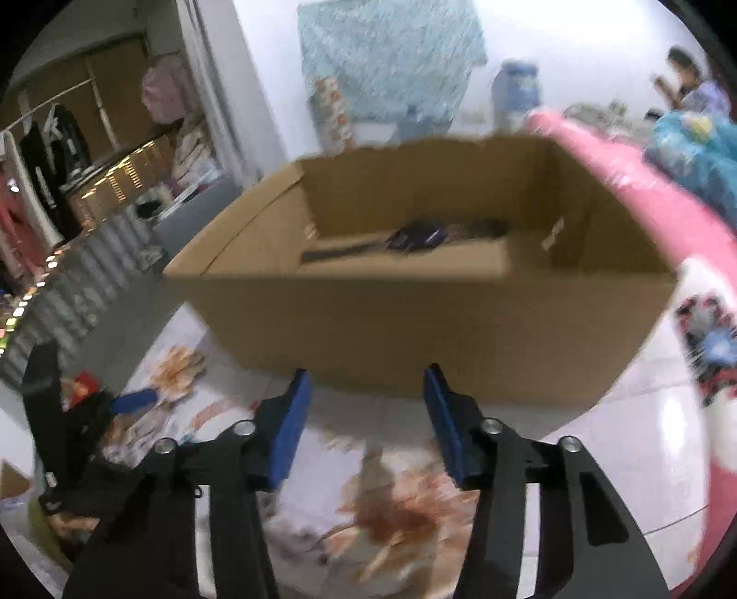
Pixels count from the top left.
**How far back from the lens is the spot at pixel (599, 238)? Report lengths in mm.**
128 millimeters

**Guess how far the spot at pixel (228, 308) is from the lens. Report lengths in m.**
0.165 meters

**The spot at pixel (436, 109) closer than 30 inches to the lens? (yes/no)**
No

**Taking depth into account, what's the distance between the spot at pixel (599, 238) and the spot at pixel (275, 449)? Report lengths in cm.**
19.9 centimeters

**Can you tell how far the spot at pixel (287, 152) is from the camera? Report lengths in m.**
1.639 meters

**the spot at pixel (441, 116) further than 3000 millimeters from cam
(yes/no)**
No

